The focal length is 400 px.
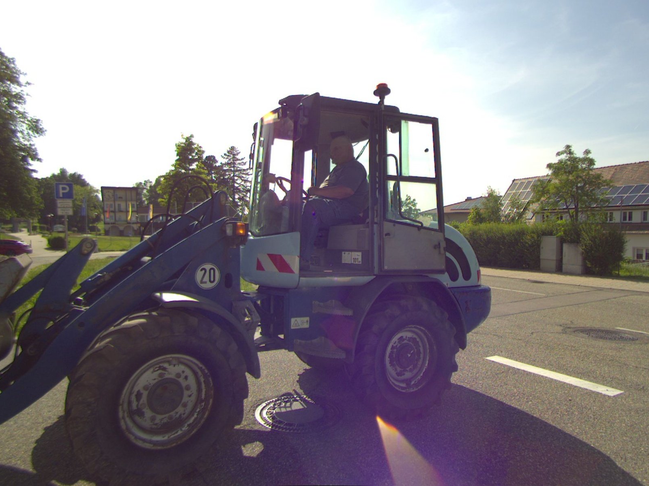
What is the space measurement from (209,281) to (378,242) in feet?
4.89

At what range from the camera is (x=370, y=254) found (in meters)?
3.62

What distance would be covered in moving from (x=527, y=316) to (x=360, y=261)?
575cm

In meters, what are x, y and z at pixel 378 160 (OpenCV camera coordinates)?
(0.49, -0.72, 3.60)

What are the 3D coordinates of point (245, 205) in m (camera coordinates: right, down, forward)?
(-0.69, -0.32, 3.48)

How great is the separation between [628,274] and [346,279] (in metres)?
15.7

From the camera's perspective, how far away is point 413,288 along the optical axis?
367 cm

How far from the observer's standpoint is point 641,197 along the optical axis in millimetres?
34447

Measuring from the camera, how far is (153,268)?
11.6 ft

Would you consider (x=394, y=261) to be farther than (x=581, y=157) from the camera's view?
No

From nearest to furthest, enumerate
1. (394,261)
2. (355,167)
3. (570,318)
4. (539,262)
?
(394,261) → (355,167) → (570,318) → (539,262)

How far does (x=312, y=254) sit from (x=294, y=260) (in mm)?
158

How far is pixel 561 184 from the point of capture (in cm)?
1627

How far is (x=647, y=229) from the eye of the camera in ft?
108

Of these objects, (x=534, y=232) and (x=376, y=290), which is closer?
(x=376, y=290)

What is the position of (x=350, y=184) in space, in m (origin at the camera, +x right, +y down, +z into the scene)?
(0.25, -0.54, 3.85)

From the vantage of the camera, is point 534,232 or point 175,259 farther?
point 534,232

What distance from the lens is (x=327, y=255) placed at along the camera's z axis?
12.9 ft

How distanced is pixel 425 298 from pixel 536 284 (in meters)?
11.6

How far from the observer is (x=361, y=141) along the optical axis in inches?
161

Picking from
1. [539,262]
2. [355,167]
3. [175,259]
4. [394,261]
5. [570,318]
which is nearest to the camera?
[175,259]

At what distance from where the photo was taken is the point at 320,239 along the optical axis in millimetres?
3567

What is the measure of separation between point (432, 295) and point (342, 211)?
1.07 m
